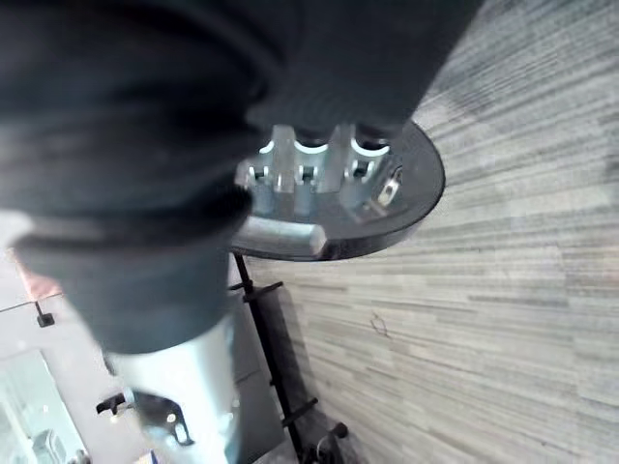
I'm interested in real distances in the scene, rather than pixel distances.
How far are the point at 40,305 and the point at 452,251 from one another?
1.698 m

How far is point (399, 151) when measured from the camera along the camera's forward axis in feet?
0.431

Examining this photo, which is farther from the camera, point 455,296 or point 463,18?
point 455,296

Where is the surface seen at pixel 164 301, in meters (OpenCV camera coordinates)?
(-0.032, 0.013, 0.067)

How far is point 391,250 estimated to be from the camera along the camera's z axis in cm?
87.2

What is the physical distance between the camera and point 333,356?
1.379 metres

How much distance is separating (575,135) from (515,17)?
21.7 cm

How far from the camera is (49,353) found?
1.301m

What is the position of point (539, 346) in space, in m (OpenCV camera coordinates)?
(0.515, 0.226, 0.634)

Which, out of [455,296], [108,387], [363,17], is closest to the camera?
[363,17]

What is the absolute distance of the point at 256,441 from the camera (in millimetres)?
1173

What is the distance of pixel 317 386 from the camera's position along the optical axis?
1633 mm

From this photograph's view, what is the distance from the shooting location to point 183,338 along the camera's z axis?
9.9cm

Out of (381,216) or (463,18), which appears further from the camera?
(381,216)

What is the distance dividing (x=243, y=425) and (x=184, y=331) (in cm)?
127.9

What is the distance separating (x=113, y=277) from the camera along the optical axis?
2.28 inches

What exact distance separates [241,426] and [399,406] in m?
0.619

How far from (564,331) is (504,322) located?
11.3 centimetres

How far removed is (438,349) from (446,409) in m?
0.218

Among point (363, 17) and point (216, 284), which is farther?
point (216, 284)

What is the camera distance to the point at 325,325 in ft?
4.359

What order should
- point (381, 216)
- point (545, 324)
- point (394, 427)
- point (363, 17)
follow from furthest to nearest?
1. point (394, 427)
2. point (545, 324)
3. point (381, 216)
4. point (363, 17)

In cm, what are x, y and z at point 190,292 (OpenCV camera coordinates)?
(-2.6, 1.2, 6.8)
